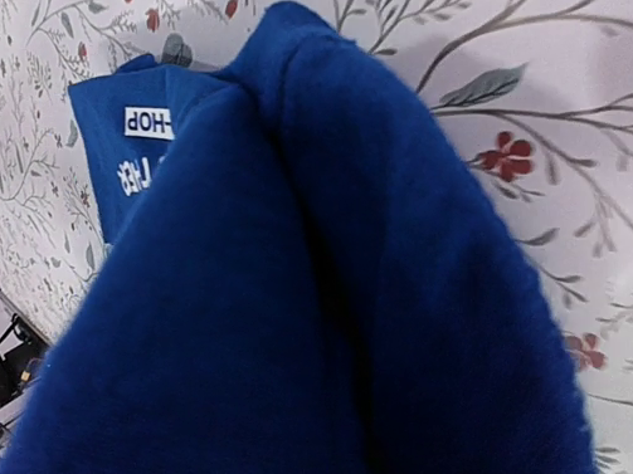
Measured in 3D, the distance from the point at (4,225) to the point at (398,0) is 0.565 m.
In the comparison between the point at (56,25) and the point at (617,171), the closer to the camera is the point at (617,171).
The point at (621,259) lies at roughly 0.112 m from the camera.
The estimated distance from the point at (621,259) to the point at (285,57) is 0.126 m.
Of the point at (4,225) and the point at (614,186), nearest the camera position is the point at (614,186).
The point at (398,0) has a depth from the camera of 0.118 m.
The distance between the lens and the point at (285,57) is 0.130 m.
